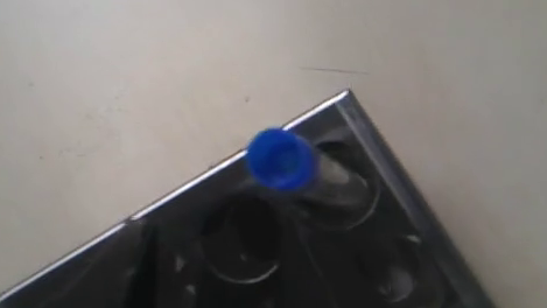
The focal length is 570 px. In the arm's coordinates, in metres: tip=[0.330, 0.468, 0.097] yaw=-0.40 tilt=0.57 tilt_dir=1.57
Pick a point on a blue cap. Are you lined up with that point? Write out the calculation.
Blue cap: pixel (281, 159)
Spot straight below the gripper: (238, 252)
Error right in the picture ~ 0.014 m
Error up in the picture ~ 0.020 m
Picture right, in the arm's axes = (cos(yaw), sin(yaw)) = (cos(-0.40), sin(-0.40)) = (0.921, -0.389)
Picture up, in the arm's axes = (-sin(yaw), cos(yaw)) = (0.389, 0.921)
Move = error right * picture right + error up * picture up = 0.014 * (0.921, -0.389) + 0.020 * (0.389, 0.921) = (0.021, 0.013) m
Goal = tip + move = (0.330, 0.468) + (0.021, 0.013) = (0.351, 0.481) m
Length of the move = sqrt(0.021**2 + 0.013**2) = 0.025 m
Lined up (within 0.02 m)? 0.025 >= 0.02, so no
